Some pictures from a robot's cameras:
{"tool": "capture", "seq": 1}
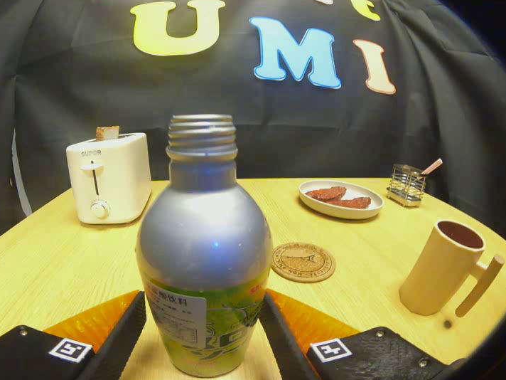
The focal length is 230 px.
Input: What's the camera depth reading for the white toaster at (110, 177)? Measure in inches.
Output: Close to 11.3 in.
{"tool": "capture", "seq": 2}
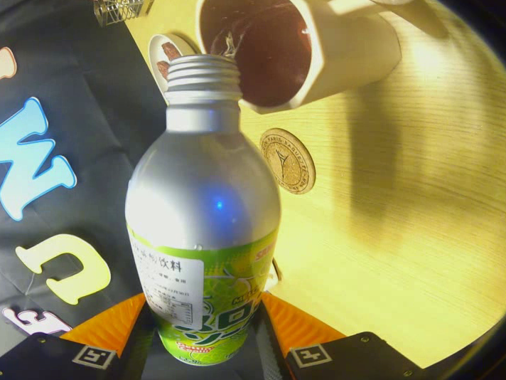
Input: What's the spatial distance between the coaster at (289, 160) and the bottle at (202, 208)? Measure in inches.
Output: Approximately 8.4 in.
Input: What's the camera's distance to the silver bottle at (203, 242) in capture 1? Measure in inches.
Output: I'd estimate 3.2 in.
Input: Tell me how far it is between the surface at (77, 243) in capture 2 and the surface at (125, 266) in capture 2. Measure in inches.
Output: 7.2 in
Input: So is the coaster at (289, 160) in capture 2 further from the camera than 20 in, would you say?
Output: no
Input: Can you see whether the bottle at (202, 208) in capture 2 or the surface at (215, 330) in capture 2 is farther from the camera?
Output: Probably the surface at (215, 330) in capture 2.
